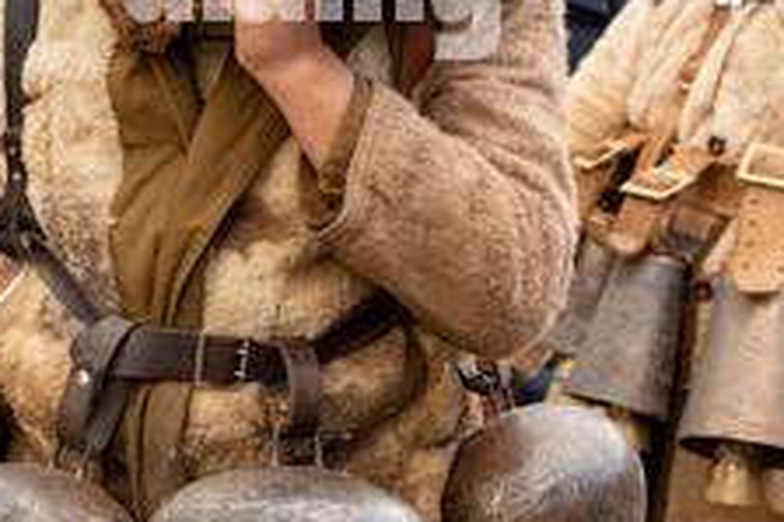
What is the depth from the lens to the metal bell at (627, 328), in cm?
391.6
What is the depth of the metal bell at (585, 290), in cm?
407.4
